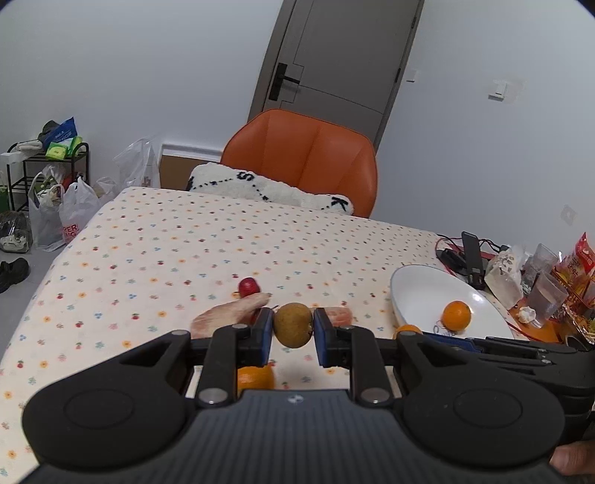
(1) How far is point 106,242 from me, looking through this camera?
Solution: 28.3 centimeters from the camera.
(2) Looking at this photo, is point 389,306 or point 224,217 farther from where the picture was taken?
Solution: Point 224,217 lies farther out.
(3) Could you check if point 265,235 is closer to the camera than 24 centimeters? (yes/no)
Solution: No
